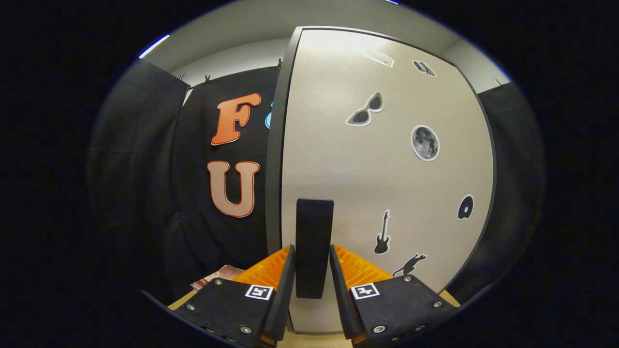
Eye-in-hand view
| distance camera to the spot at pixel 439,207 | 14.0 cm |
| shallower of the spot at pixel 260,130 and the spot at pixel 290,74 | the spot at pixel 290,74 |
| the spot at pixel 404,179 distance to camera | 14.3 cm |
